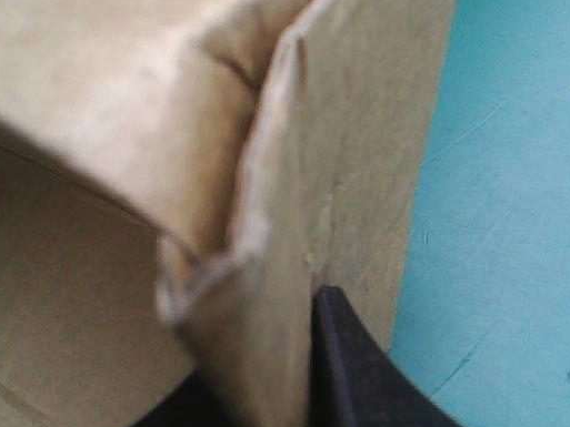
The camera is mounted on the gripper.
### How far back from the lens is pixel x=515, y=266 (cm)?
22.2 centimetres

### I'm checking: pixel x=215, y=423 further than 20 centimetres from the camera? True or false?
false

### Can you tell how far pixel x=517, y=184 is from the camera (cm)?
23.5 centimetres

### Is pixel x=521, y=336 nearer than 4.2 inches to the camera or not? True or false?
false

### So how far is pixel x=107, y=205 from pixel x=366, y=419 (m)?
0.162 metres

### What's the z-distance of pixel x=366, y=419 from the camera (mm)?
73 millimetres

